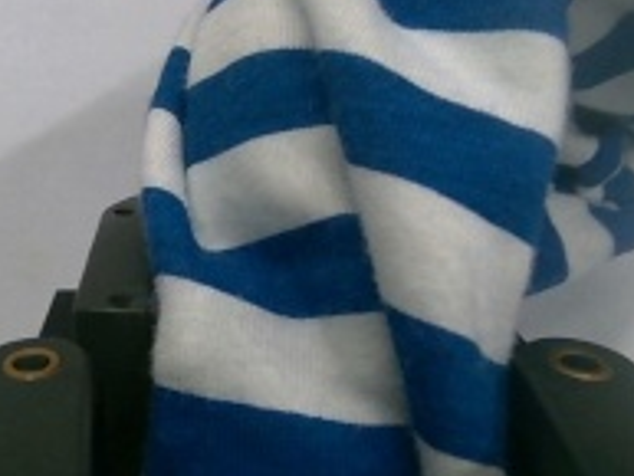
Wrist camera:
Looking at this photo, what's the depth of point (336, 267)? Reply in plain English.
Looks like 3.0 in.
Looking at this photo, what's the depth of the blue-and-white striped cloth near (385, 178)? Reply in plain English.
Looks like 2.8 in.
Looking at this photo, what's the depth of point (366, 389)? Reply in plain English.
Looks like 3.0 in.
